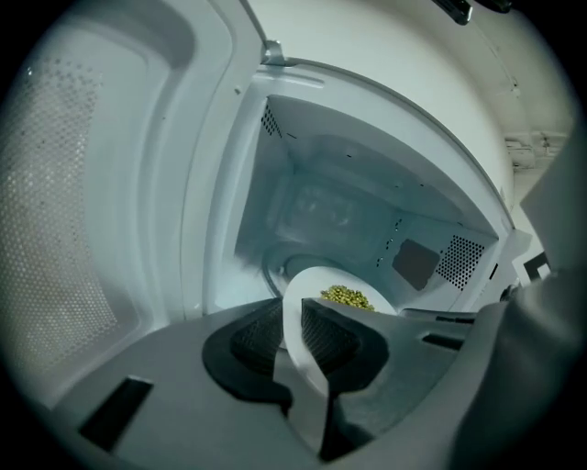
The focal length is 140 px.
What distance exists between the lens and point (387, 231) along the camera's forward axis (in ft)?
1.070

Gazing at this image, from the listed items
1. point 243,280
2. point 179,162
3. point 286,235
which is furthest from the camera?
point 286,235

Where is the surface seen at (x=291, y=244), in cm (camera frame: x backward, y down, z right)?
(-32.6, 2.6, -0.5)

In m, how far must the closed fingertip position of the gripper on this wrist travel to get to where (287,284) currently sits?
0.081

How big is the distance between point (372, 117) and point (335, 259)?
0.301m

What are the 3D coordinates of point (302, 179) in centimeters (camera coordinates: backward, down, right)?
(-32.7, -13.4, 2.2)

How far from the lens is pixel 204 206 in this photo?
2.91 inches

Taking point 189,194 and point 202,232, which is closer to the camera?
point 189,194

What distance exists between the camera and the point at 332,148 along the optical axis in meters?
0.172

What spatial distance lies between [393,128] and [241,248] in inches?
8.02

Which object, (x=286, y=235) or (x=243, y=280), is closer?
(x=243, y=280)

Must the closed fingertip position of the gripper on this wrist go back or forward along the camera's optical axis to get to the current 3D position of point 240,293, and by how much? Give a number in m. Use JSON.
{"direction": "forward", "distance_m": 0.031}

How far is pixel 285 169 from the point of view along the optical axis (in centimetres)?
25.2

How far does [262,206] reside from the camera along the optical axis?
0.246 metres

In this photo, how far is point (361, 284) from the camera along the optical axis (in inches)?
5.93

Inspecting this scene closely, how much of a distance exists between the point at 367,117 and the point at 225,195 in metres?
0.105

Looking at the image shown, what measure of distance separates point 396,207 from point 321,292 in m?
0.297

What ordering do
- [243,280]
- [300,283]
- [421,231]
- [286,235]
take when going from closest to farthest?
1. [300,283]
2. [243,280]
3. [421,231]
4. [286,235]

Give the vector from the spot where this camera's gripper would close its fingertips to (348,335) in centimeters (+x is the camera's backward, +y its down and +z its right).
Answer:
(5.3, -0.3, 2.0)

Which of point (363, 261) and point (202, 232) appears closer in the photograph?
point (202, 232)

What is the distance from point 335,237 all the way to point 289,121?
304mm

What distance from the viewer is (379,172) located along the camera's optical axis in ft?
0.631

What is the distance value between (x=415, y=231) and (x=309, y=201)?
25.1 cm

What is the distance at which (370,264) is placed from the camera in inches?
13.66

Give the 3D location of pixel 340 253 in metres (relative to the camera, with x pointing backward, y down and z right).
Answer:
(-0.364, 0.055, 0.130)

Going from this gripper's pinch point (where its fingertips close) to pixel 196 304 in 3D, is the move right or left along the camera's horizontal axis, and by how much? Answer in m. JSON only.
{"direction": "left", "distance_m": 0.088}

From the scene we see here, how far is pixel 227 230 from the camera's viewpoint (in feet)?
0.335
